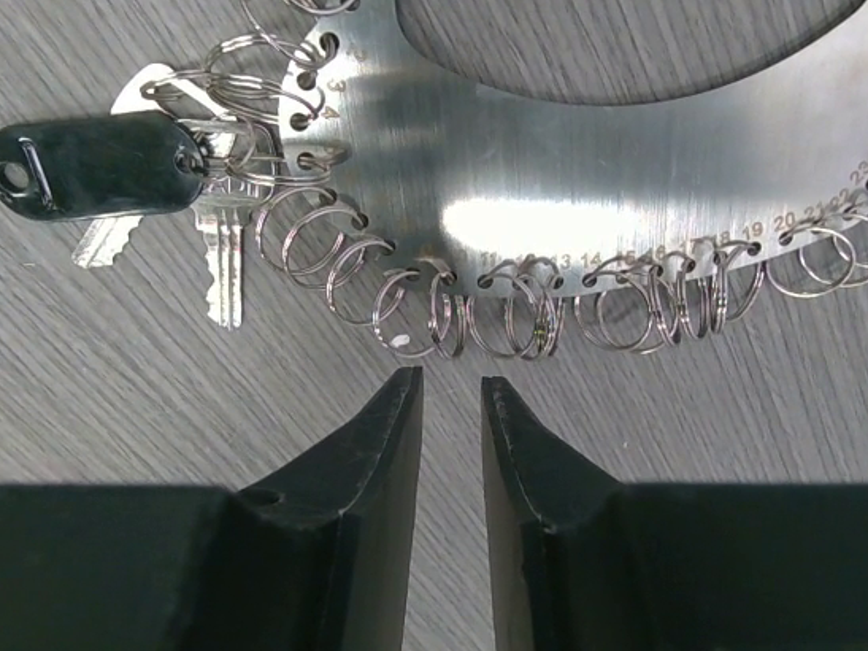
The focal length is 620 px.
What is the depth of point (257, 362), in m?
0.17
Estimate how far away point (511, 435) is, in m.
0.10
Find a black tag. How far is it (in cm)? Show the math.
Position in the image: (127, 164)
Edges: (90, 119), (100, 217)
Size in pixels = √((100 - 90)² + (217 - 119)²) = 99 px
True size ≈ 2.1 cm
Depth = focal length × true size / size in pixels = 620 × 2.1 / 99 = 13.2 cm
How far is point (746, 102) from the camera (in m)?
0.16
